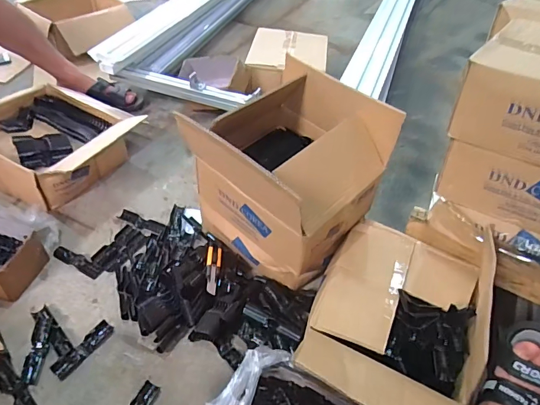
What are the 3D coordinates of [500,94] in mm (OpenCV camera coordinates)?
(351, -165, 646)

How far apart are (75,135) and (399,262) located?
0.922 metres

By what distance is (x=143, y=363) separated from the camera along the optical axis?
2.722 feet

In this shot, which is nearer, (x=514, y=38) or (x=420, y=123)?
(x=514, y=38)

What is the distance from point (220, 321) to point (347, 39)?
1.530 meters

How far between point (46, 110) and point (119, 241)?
0.544 meters

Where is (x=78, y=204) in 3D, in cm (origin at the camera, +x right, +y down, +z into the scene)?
(-51.0, 0.6, 112.8)

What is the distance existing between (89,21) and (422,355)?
5.259 ft

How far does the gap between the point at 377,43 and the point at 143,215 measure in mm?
980

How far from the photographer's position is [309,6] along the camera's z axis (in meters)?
2.128

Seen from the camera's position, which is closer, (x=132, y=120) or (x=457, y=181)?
(x=457, y=181)

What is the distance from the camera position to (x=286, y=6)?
6.869ft

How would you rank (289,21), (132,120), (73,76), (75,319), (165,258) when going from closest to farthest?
(75,319)
(165,258)
(132,120)
(73,76)
(289,21)

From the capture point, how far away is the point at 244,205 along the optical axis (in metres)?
0.849

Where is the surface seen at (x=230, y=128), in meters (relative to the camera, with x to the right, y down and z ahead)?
(-0.078, -0.146, 0.841)

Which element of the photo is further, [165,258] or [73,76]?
[73,76]

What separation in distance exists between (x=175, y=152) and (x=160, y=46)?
1.472ft

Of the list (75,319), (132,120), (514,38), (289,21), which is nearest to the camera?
(514,38)

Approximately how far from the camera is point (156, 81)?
1372mm

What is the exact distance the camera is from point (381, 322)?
0.773m

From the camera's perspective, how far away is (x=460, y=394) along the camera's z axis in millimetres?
691

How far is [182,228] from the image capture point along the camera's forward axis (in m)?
1.074

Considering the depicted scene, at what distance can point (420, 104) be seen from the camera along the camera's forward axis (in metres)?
1.514
